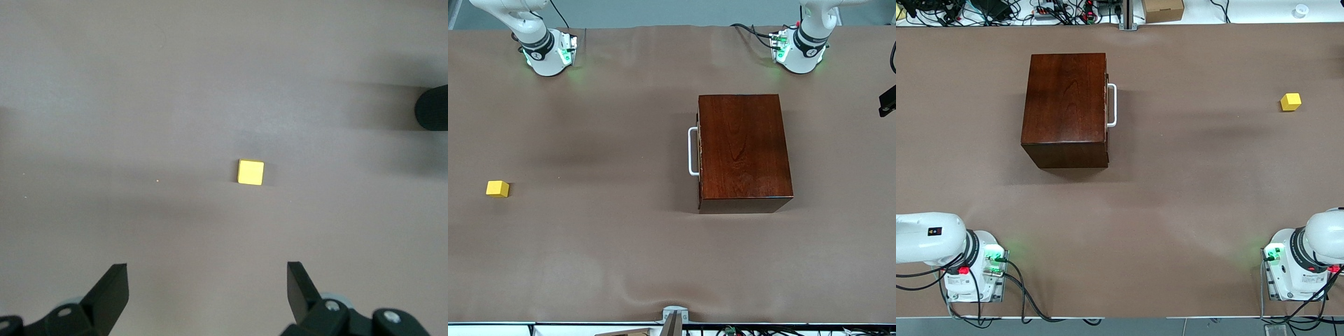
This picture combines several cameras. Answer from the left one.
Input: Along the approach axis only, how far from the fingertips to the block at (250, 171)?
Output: 41.5 cm
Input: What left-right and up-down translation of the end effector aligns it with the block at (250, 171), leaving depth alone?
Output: right: 6.8 cm, up: 0.6 cm
